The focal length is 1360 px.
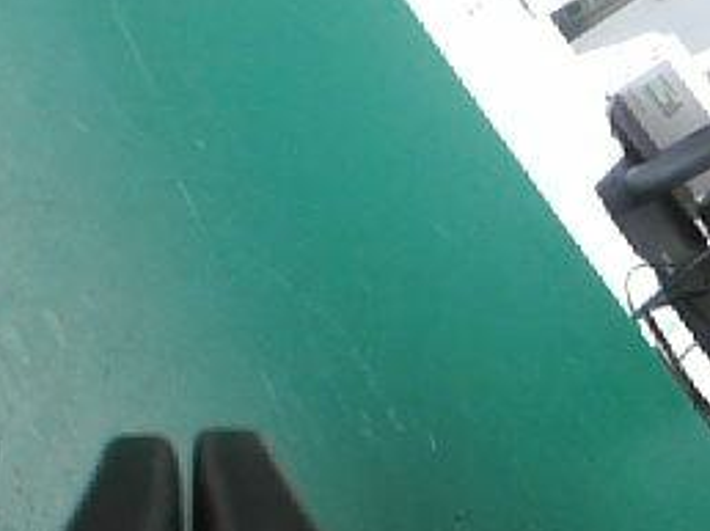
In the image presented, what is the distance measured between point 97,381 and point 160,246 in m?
0.075

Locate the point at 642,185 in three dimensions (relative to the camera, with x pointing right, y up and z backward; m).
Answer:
(0.304, 0.087, -1.511)

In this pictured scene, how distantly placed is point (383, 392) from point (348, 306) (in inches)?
1.44

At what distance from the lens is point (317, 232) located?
561 mm

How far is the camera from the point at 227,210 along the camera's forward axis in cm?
51.1

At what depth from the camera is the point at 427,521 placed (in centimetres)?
52.6

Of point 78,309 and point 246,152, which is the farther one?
point 246,152

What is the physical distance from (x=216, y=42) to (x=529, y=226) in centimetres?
25.2

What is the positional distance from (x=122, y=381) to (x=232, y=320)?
74mm

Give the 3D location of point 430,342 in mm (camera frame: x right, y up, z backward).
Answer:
(32, -33, -595)

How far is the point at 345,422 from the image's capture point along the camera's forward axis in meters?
0.509

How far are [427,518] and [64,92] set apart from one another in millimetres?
210

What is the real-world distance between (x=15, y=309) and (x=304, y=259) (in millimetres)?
171

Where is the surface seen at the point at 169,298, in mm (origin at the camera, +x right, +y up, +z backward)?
(-62, -11, -454)

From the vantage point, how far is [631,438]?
721 millimetres

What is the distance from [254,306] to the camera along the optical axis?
49.4cm

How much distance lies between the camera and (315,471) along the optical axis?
0.480 meters

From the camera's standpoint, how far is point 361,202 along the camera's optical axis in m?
0.604

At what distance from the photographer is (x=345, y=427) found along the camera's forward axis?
19.98 inches
